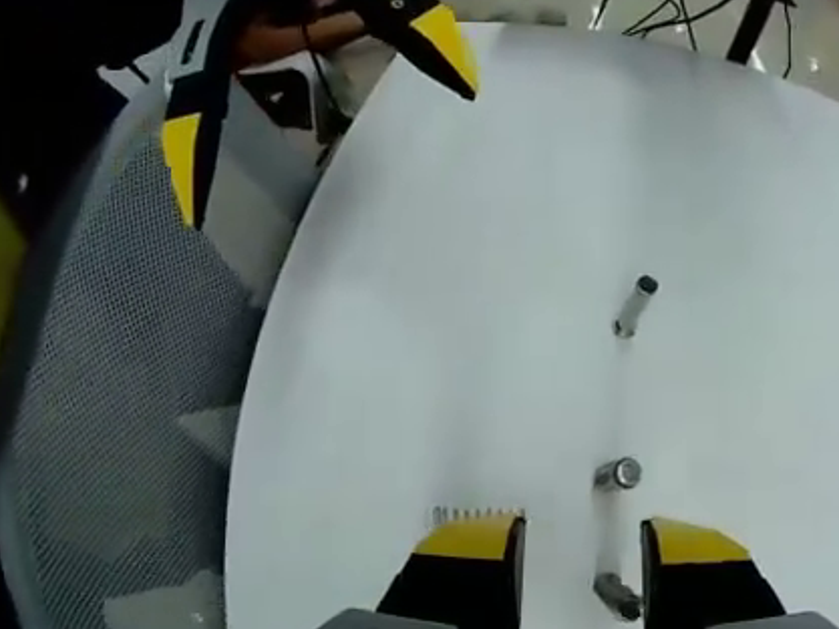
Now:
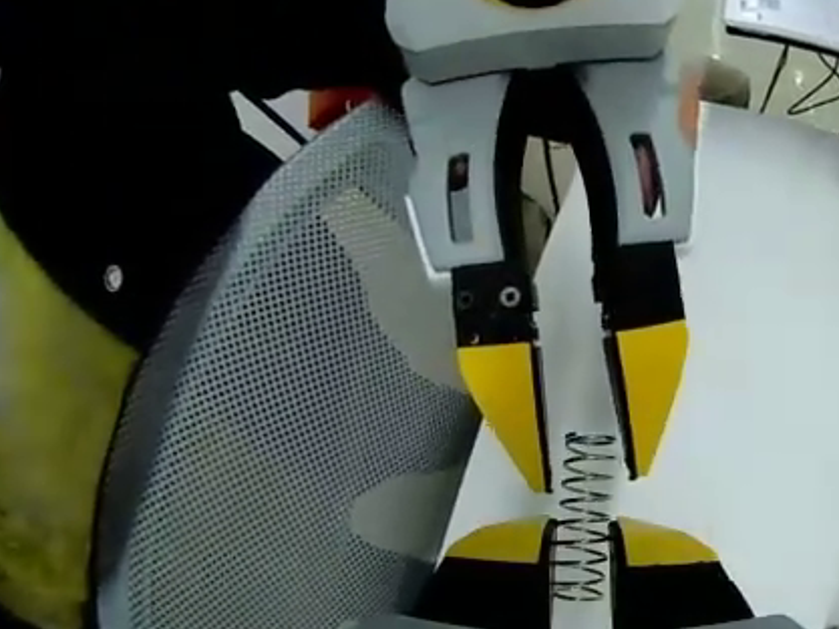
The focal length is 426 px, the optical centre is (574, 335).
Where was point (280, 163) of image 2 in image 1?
[126, 102]
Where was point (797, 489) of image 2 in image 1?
[544, 322]
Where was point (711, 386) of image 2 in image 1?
[458, 239]
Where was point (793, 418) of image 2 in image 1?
[540, 260]
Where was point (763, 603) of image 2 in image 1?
[518, 435]
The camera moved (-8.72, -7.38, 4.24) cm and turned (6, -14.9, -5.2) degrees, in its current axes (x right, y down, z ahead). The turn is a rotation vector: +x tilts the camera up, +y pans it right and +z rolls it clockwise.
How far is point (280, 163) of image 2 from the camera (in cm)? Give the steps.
Match in image 1: (126, 102)
Lens distortion: too large to triangulate
Depth ≈ 16.9 cm
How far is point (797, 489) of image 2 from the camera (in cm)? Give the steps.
Match in image 1: (544, 322)
Lens distortion: too large to triangulate
Depth ≈ 22.5 cm
